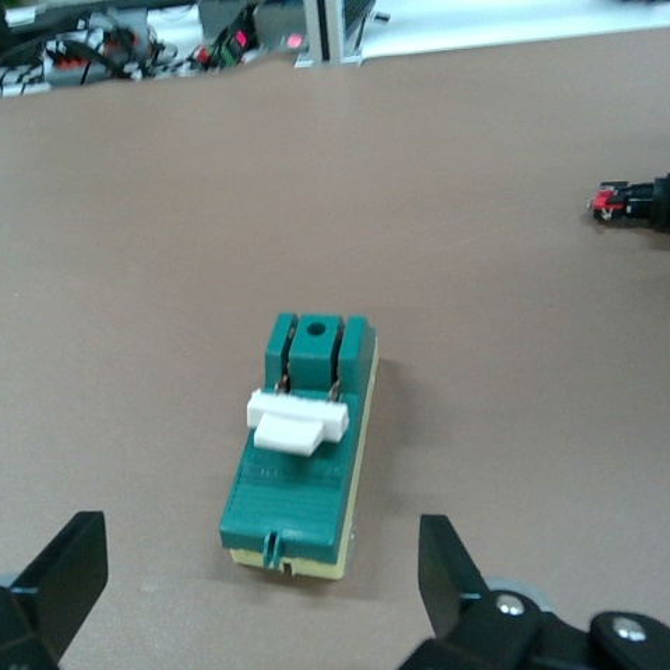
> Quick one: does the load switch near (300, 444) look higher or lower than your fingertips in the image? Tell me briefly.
In the image, the load switch near (300, 444) appears higher than the fingertips.
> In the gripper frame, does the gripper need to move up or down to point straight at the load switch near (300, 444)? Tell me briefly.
The gripper should go up.
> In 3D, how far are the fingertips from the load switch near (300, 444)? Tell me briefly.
About 4.0 cm from the load switch near (300, 444).
